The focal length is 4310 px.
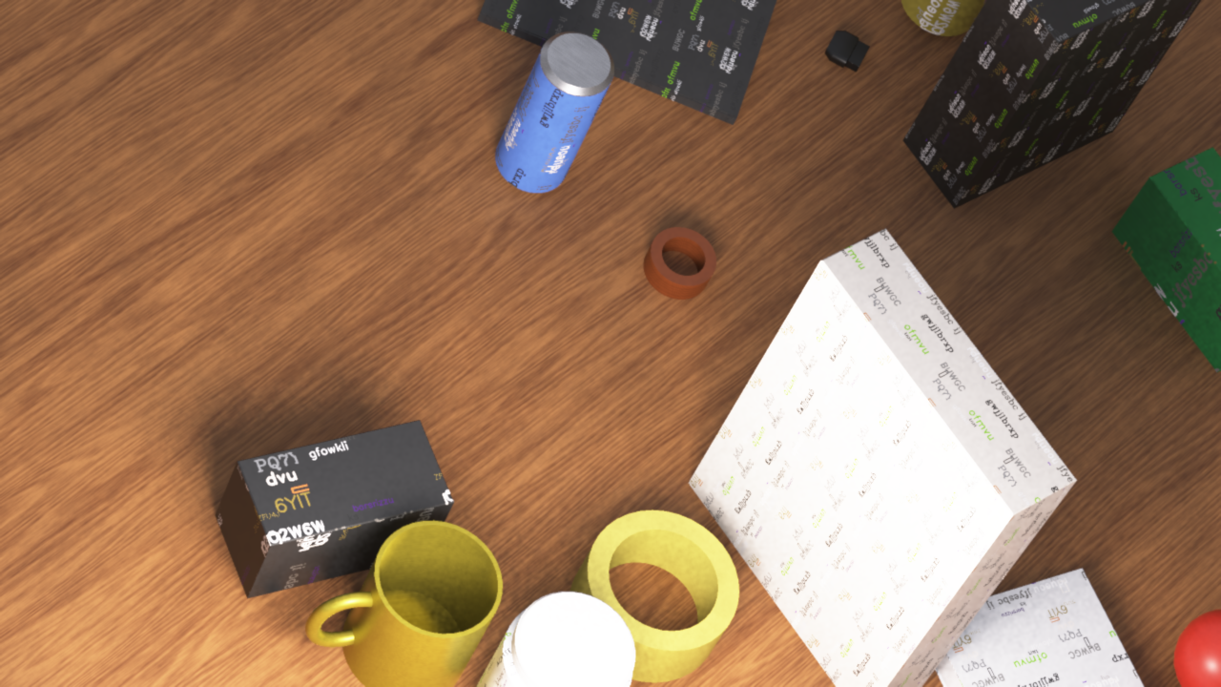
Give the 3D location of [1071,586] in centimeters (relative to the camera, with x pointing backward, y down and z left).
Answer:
(-298.0, 16.8, -31.9)

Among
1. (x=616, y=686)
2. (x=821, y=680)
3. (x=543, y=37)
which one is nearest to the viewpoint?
(x=616, y=686)

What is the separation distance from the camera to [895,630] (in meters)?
2.827

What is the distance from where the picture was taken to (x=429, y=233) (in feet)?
9.890

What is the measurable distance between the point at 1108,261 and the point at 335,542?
681 mm

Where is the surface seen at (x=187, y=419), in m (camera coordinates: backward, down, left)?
(-2.885, 0.051, 0.283)

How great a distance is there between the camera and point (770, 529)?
2.903 m

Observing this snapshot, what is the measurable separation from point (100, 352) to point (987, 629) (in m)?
0.631

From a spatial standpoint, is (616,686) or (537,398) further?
(537,398)

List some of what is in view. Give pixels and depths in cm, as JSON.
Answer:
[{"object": "can", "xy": [554, 112], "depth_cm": 296.6}, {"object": "mug", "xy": [416, 608], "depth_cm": 285.5}]

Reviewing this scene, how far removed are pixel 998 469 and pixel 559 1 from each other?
62.9 cm

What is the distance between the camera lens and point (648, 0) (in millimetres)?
3159

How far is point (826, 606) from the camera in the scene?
113.55 inches

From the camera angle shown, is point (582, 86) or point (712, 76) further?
point (712, 76)

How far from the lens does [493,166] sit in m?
3.058

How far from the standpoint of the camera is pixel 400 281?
9.800 feet

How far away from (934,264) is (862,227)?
0.058 meters

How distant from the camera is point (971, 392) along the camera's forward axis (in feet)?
8.864
